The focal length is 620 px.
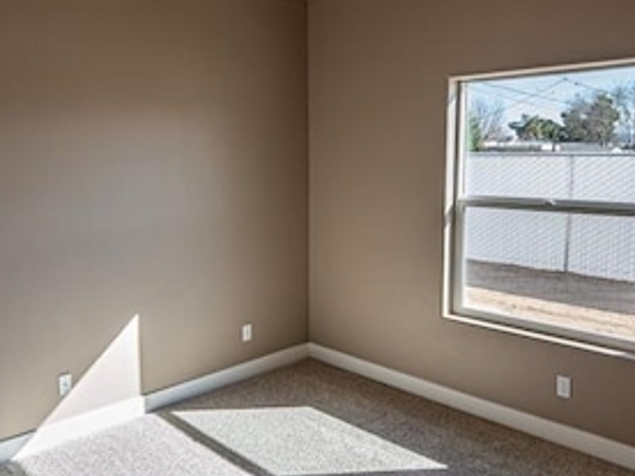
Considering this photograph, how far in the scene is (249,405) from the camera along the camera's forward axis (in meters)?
3.96

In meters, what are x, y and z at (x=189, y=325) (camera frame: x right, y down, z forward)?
(-0.84, 0.57, 4.05)

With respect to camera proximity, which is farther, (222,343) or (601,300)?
(222,343)

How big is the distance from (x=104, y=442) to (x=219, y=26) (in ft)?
8.60

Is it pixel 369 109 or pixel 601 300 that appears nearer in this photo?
pixel 601 300

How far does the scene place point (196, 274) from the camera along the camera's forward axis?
13.3ft

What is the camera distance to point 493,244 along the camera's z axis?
375 cm

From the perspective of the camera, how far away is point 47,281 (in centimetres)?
332

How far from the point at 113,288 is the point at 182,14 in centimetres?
171

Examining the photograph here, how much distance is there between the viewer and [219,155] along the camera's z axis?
409cm

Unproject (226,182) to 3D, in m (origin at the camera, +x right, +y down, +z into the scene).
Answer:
(-0.62, -0.37, 4.15)

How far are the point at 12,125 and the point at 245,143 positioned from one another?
1.53 metres

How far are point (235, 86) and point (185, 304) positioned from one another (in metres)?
1.48

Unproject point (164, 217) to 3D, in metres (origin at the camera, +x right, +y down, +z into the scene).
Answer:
(-0.95, -0.13, 3.83)

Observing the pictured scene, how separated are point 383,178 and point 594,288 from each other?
149 centimetres

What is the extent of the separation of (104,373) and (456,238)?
89.7 inches

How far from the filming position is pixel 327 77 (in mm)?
4405

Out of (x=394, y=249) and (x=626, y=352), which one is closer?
(x=626, y=352)

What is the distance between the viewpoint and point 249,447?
3416 mm

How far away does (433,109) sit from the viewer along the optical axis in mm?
3825

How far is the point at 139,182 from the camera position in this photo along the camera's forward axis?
3.68 meters
